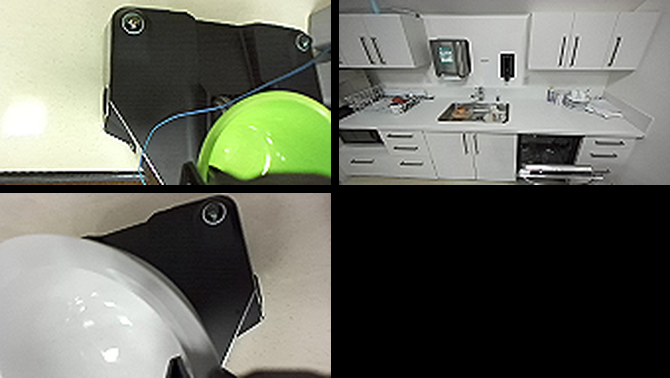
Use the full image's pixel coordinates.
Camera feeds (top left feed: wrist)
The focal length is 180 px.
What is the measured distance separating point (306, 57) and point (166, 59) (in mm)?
468

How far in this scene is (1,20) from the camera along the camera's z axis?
2.124ft

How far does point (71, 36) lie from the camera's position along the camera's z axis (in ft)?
2.261

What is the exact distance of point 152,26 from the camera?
1.494 ft

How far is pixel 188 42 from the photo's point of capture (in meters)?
0.466

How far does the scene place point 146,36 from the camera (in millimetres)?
446

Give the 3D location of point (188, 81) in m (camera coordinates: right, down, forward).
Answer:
(0.056, -0.027, 0.440)

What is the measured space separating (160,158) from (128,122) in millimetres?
103

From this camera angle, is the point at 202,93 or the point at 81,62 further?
the point at 81,62

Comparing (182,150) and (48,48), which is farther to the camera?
(48,48)

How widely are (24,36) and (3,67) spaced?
136 millimetres

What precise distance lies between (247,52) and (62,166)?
75.1 cm

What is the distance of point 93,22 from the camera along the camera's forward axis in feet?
2.323

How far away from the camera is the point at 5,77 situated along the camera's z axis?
0.636 meters

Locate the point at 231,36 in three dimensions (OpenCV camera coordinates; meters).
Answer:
(0.210, -0.180, 0.569)

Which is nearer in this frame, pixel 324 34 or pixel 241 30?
pixel 241 30

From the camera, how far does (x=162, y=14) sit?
46.8 cm
